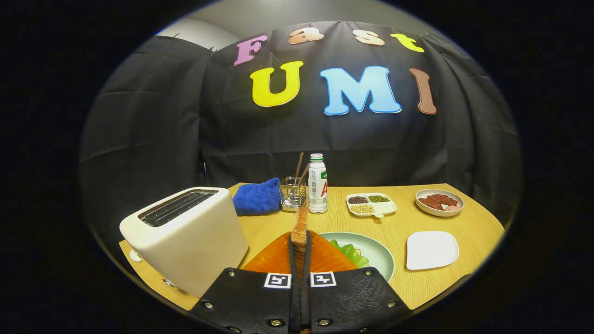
Relative to the camera, is the point at (201, 140) farther off than the point at (319, 108)?
Yes.
Relative to the camera, is the point at (253, 208) farther off than the point at (329, 113)?
No.
Relative to the camera, is the point at (388, 157) farther off than the point at (385, 211)?
Yes.
